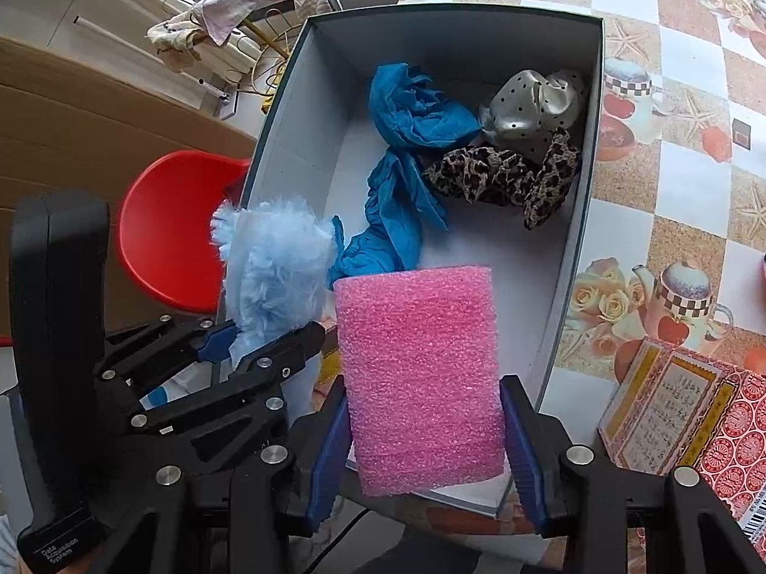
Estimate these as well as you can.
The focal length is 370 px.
### Determine the physical width of the pink sponge.
a) 4.7 cm b) 2.5 cm
a)

### please estimate depth for the pink sponge
a) 11.0 cm b) 7.6 cm
a)

